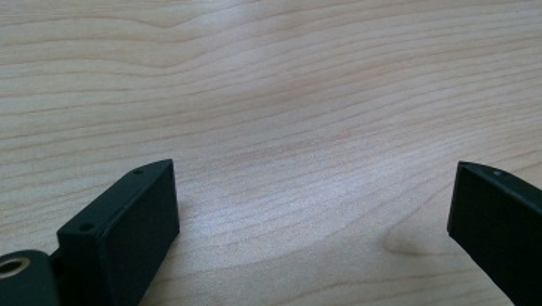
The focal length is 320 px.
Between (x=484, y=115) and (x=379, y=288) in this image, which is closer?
(x=379, y=288)

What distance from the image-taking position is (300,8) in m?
0.162

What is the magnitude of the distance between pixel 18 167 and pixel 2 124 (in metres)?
0.020

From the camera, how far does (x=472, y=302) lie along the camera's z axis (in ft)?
0.314

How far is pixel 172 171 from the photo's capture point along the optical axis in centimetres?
8.6

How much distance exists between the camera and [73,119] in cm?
11.9

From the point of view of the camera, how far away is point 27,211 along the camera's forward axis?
0.101 metres

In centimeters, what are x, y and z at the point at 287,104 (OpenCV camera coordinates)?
(0.7, -1.9, 13.0)

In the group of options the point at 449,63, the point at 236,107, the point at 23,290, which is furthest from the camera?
the point at 449,63

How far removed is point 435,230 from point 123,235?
0.096m

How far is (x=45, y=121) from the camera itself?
0.118 meters

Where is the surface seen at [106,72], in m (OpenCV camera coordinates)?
(-0.066, -0.032, 0.131)

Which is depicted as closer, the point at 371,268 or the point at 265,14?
the point at 371,268

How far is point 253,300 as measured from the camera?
0.304 feet

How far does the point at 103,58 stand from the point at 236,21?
0.061m

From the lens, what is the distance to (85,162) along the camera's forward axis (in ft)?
0.364

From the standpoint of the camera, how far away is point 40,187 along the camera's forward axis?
0.105m

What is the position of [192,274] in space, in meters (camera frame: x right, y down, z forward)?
(-0.023, 0.036, 0.095)

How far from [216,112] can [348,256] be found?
71 mm

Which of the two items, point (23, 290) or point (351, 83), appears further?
point (351, 83)

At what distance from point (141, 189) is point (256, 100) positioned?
0.069 m

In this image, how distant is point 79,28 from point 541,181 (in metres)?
0.200

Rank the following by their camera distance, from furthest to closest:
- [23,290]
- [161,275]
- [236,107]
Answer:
[236,107] > [161,275] > [23,290]
